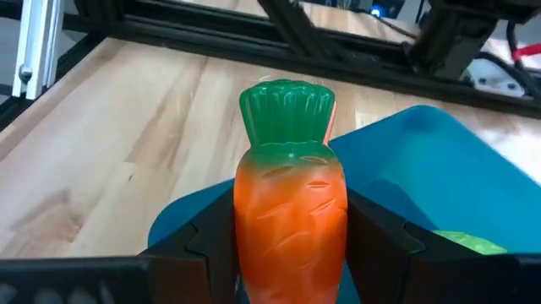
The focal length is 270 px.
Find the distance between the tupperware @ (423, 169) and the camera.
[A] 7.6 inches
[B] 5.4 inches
A
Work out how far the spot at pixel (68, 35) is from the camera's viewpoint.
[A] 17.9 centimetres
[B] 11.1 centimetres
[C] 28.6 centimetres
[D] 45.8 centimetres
C
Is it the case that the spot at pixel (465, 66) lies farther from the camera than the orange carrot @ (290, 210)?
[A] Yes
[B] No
A
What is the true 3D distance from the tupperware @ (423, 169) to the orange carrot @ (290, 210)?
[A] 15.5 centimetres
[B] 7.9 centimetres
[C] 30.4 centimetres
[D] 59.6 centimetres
A
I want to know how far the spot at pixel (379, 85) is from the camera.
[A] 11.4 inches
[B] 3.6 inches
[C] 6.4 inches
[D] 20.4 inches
A
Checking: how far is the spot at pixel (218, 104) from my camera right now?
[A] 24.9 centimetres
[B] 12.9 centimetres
A
